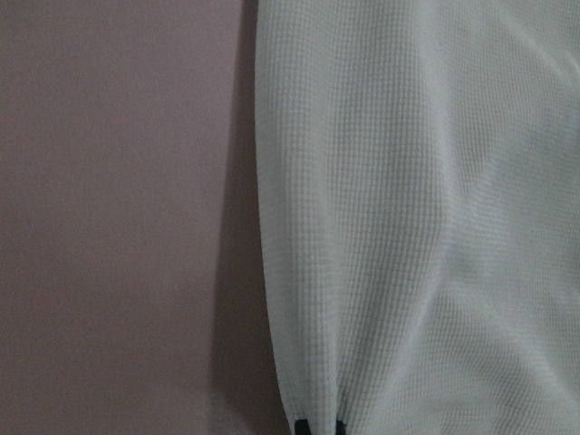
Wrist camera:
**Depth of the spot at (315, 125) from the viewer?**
0.160 m.

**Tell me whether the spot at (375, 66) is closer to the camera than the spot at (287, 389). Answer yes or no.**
No.

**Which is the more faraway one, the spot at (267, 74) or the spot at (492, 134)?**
The spot at (492, 134).

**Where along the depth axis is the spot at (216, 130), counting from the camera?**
0.159 m.

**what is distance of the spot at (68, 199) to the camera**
0.139 m.

